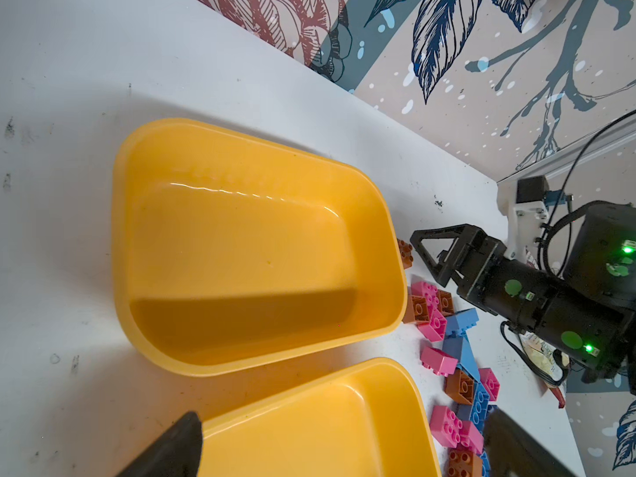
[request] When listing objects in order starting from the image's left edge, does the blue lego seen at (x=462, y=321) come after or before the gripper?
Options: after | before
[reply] after
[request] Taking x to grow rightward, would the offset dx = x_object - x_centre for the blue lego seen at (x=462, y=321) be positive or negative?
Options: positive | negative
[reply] positive
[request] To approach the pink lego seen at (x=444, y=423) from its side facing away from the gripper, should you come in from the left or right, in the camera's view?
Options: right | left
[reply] right
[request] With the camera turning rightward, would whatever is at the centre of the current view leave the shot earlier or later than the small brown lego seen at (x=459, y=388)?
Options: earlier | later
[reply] earlier
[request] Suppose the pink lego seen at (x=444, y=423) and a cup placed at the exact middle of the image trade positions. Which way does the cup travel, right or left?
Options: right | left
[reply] right
